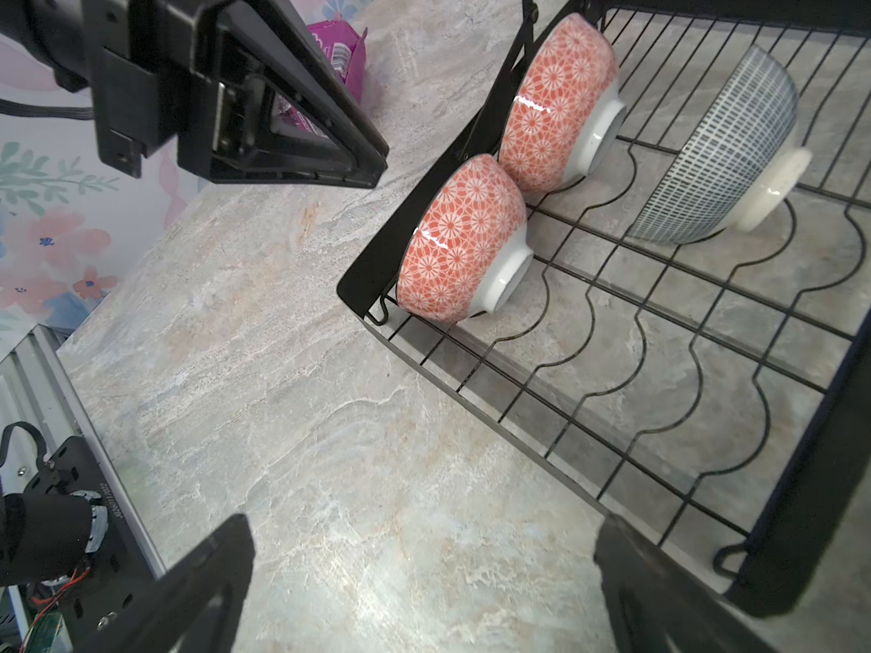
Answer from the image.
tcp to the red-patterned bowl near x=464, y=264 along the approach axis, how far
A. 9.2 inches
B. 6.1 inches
B
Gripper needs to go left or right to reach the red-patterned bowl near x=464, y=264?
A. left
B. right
B
